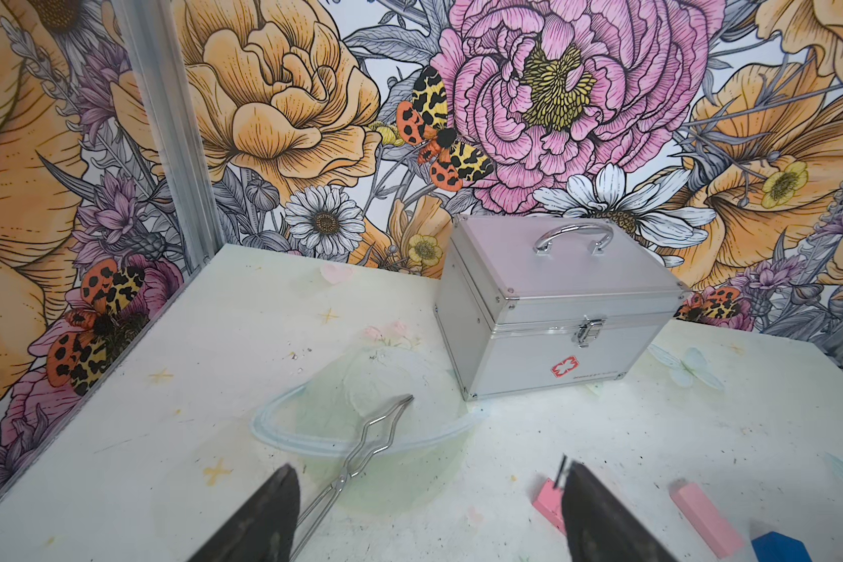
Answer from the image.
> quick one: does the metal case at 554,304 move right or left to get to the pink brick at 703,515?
right
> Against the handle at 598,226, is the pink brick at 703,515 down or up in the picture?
down
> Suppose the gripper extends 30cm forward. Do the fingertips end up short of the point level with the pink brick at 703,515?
nope
